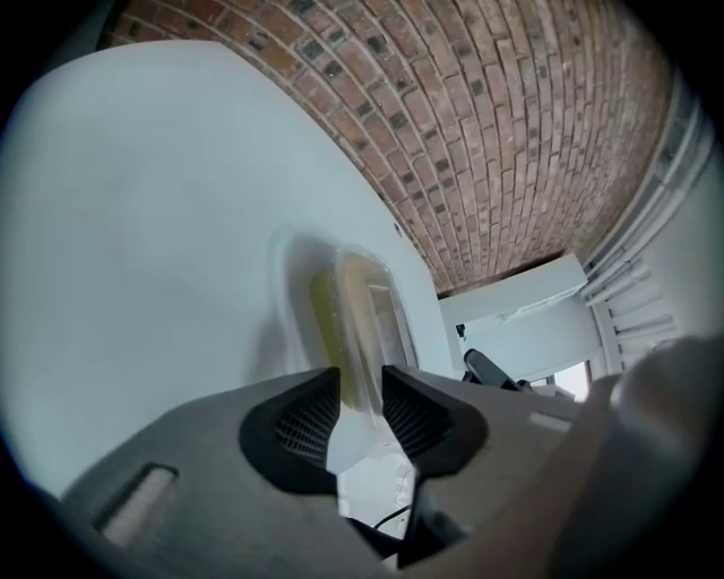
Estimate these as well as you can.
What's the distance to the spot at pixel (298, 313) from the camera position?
5.5 in.

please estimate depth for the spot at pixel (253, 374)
3.7 in.

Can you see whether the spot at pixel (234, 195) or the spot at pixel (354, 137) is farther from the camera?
The spot at pixel (354, 137).

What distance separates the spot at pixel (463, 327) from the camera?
48.7 in.

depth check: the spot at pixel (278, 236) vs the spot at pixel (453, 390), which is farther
The spot at pixel (278, 236).

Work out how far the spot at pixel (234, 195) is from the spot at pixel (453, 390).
7.9 in.

